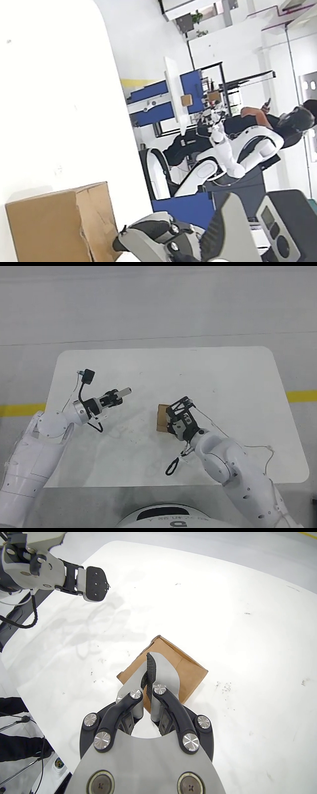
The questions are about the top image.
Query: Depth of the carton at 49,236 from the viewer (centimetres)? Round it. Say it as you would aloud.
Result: Twenty-four centimetres.
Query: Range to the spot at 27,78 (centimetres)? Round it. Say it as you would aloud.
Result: Thirty-five centimetres.
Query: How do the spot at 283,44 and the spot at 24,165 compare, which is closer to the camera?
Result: The spot at 24,165.
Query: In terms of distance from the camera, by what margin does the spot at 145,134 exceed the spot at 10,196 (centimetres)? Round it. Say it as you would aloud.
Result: Three hundred forty-seven centimetres.
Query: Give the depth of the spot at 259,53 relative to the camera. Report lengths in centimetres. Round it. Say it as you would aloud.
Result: Six hundred eighty-one centimetres.
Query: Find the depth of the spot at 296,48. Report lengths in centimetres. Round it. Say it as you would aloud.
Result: Six hundred eighty-five centimetres.
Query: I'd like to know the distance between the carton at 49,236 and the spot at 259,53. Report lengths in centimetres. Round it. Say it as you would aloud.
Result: Seven hundred five centimetres.
